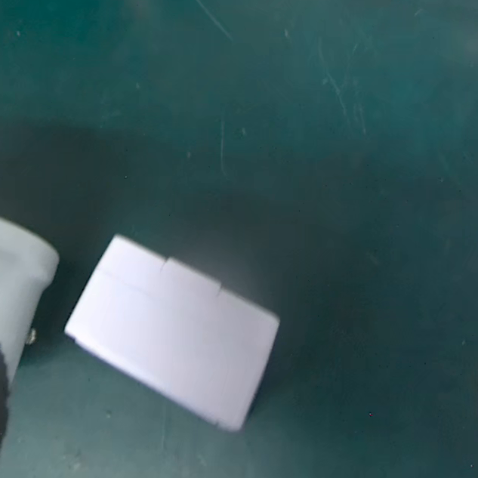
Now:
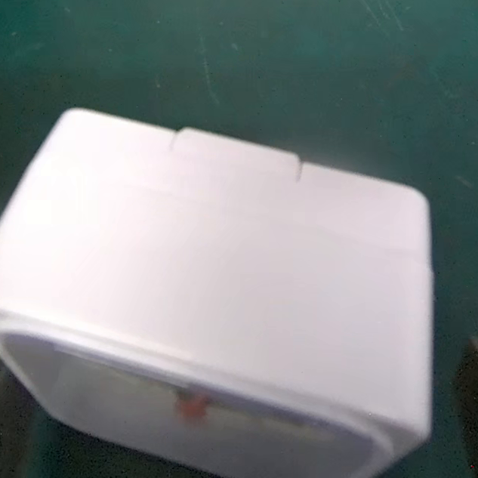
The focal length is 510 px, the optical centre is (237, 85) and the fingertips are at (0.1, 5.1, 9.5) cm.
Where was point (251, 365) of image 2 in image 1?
[178, 388]
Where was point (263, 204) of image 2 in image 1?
[197, 310]
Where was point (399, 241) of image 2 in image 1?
[257, 342]
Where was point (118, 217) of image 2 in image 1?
[134, 304]
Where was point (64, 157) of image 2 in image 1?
[110, 267]
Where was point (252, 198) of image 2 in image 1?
[192, 306]
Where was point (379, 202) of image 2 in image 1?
[252, 320]
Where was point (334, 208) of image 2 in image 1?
[230, 319]
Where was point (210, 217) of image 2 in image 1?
[174, 314]
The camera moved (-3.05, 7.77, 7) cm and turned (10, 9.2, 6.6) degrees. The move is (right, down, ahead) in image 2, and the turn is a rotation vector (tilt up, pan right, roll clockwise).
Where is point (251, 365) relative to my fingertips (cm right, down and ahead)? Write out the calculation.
Match in image 1: (178, 388)
Lens distortion: small, but non-square pixels can throw off triangulation
Depth ≈ 6.6 cm
Right of the camera ≈ 0.2 cm
Down from the camera ≈ 3.4 cm
From the fingertips = (right, down, depth) - fingertips = (0.2, 3.4, 6.6) - (0.1, 5.1, 9.5) = (0.1, -1.7, -2.9) cm
Would the fingertips close on that exact spot? no
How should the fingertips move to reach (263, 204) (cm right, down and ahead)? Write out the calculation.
Match in image 1: (197, 310)
Lens distortion: small, but non-square pixels can throw off triangulation
Depth ≈ 7.7 cm
Right of the camera = (x - centre x) * depth / focal length = (263 - 237) * 7.7 / 510 = 0.4 cm
Down from the camera = (y - centre y) * depth / focal length = (204 - 85) * 7.7 / 510 = 1.8 cm
From the fingertips = (right, down, depth) - fingertips = (0.4, 1.8, 7.7) - (0.1, 5.1, 9.5) = (0.3, -3.3, -1.8) cm
Would the fingertips close on that exact spot? no
